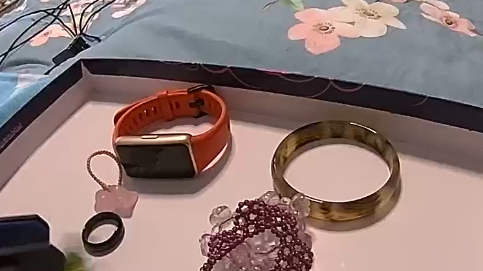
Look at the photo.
### If the gripper fingers can only open to 29 millimeters, is the watch @ (147, 155) narrow enough to fit between them?
no

### In the wrist camera image, which vertical direction is the pink charm @ (115, 198) from the watch @ (147, 155)? Reply with down or up.
down

